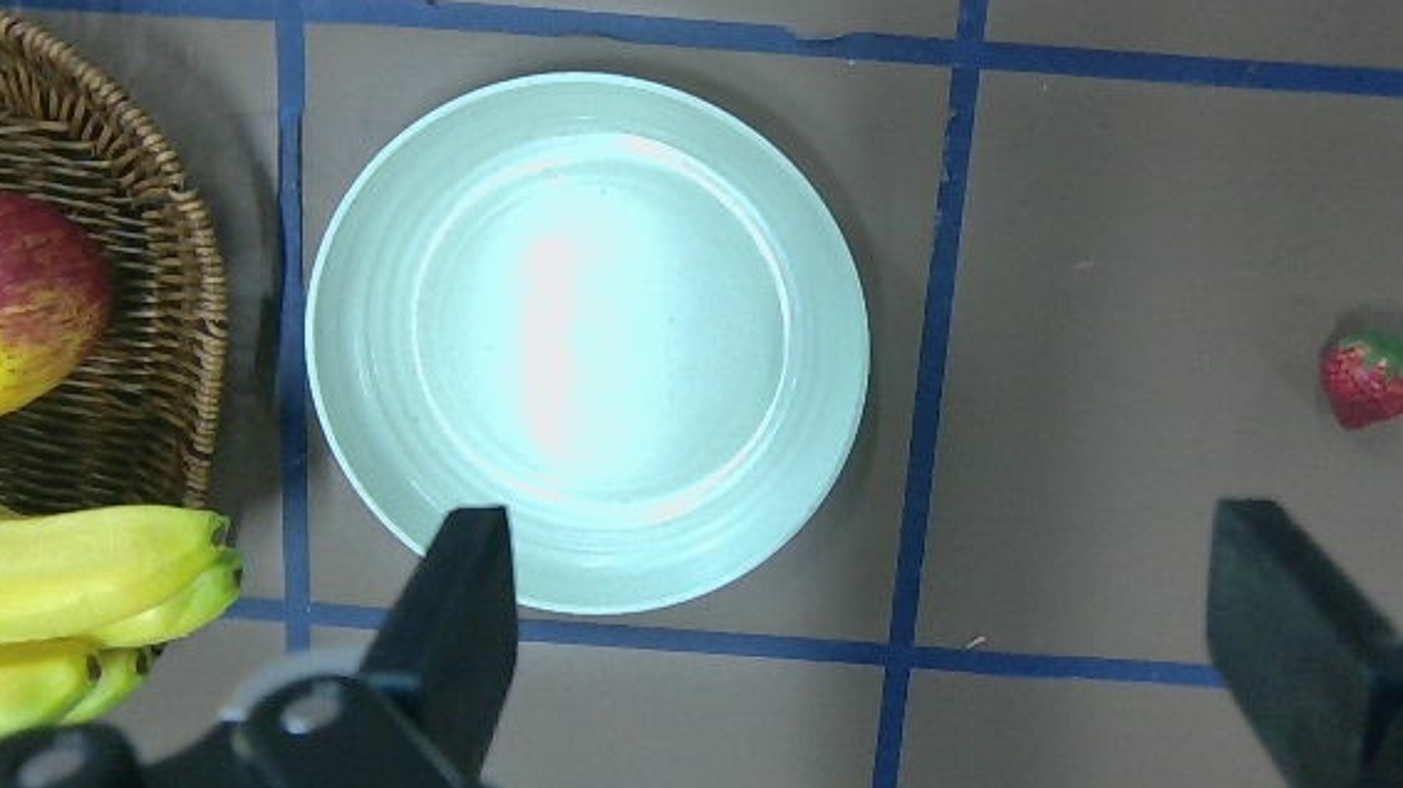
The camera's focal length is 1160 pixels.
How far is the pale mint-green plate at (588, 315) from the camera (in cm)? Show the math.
True size: about 19.7 cm
Edge pixels: (333, 218), (843, 461)
Size in the image = sqrt((843 - 333)^2 + (461 - 218)^2) = 565 px
Distance = focal length * true size / size in the image = 1160 * 19.7 / 565 = 40.4 cm
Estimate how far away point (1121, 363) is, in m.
0.433
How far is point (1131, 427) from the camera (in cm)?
43.8
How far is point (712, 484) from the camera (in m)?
0.432
